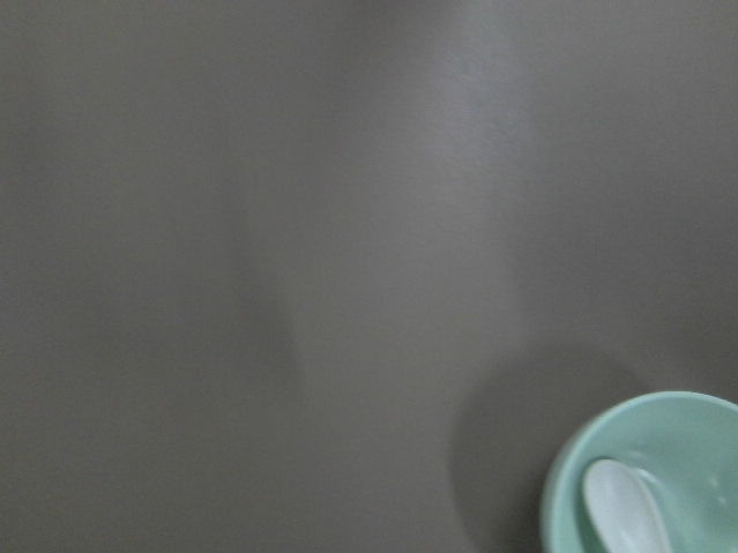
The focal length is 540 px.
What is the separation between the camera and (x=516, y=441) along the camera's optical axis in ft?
0.963

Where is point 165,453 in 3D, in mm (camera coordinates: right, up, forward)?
(-106, -92, 280)

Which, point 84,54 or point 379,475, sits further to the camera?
point 84,54

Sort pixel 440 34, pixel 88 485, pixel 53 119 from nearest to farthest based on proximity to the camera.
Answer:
pixel 88 485
pixel 53 119
pixel 440 34

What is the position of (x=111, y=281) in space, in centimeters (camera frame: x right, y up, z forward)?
(-14.3, -0.3, 29.8)

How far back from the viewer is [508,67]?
0.345m

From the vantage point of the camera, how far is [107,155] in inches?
12.33

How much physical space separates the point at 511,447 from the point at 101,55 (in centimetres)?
33.2

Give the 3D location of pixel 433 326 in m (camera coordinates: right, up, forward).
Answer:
(0.037, -0.028, 0.305)

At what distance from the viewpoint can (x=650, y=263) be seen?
323 millimetres

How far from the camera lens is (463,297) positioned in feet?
1.017

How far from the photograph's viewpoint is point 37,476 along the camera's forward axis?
274 millimetres

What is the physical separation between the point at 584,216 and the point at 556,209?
0.060 feet

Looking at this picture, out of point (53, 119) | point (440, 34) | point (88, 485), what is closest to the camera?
point (88, 485)

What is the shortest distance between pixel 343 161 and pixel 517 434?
7.33 inches

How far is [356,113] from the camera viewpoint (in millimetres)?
331

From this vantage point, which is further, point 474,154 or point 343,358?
point 474,154

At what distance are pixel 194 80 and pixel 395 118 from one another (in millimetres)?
124

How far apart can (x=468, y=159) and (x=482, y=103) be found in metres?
0.040

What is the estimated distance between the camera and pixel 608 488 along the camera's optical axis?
0.271 m

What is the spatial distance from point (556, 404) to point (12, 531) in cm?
29.1

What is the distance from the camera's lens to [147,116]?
0.320 meters

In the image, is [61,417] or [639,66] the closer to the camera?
[61,417]
